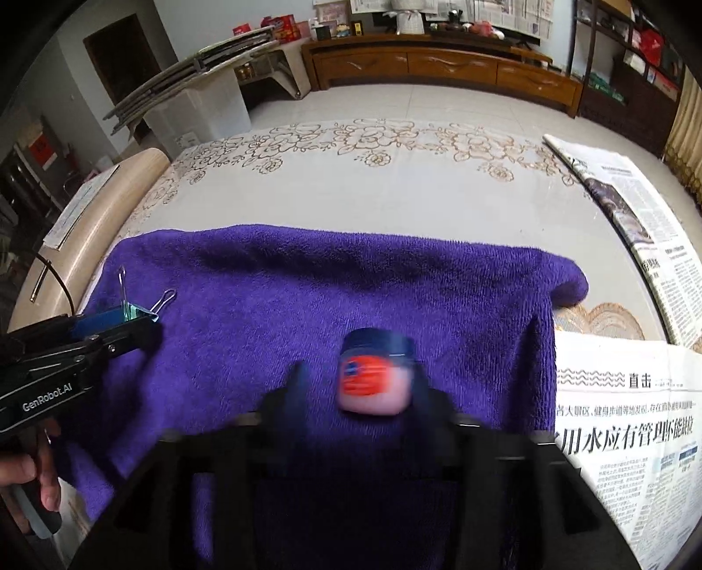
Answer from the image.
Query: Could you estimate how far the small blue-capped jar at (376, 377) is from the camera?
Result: 10.5 centimetres
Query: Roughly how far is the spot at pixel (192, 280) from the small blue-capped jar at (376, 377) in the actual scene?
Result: 14.5 centimetres
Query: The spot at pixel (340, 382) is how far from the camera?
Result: 11.2 centimetres
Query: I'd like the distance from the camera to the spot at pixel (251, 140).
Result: 28.6 centimetres
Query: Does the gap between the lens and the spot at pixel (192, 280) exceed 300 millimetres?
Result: no
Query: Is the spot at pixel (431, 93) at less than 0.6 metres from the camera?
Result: no
